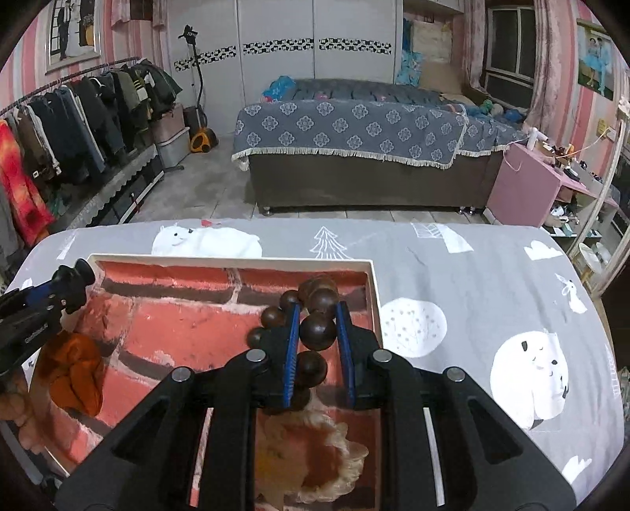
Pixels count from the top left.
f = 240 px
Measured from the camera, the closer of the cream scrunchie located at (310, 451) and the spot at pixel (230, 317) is the cream scrunchie located at (310, 451).
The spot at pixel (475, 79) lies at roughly 189.2 cm from the camera.
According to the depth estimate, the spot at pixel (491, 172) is 125.7 cm from the camera.
